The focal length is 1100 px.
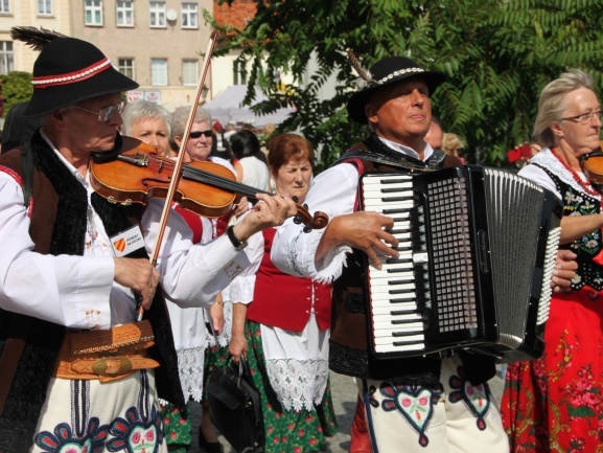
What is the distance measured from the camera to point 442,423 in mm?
4306

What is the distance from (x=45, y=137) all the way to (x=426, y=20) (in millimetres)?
4731

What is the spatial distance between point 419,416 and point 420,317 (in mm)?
442

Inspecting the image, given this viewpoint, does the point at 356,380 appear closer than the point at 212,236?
Yes

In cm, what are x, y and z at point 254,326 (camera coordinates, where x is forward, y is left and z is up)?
(678, 29, -62)

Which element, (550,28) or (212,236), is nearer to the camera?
(212,236)

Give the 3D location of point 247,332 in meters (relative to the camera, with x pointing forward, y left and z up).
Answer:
(6.83, 0.34, -0.65)

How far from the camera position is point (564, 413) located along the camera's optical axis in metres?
5.46

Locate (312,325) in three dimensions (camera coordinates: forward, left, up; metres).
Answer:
(6.63, -0.07, -0.60)

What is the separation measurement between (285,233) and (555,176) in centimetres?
170

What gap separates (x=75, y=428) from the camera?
3564 mm

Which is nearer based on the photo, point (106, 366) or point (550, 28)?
point (106, 366)

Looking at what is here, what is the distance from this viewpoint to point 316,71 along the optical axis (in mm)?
8234

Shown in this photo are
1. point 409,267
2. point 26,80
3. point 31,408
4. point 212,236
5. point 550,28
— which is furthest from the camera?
point 26,80

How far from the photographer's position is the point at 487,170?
4.18 metres

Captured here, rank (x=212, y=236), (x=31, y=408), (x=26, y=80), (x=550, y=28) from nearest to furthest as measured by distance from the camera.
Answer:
1. (x=31, y=408)
2. (x=212, y=236)
3. (x=550, y=28)
4. (x=26, y=80)

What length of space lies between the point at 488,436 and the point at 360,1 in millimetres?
4077

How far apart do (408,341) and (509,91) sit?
4327 millimetres

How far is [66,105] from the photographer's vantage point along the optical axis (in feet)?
11.7

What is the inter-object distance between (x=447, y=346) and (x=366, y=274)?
1.32 ft

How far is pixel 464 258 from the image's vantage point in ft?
13.3

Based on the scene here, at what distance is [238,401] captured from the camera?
6310 millimetres

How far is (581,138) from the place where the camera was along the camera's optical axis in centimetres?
549
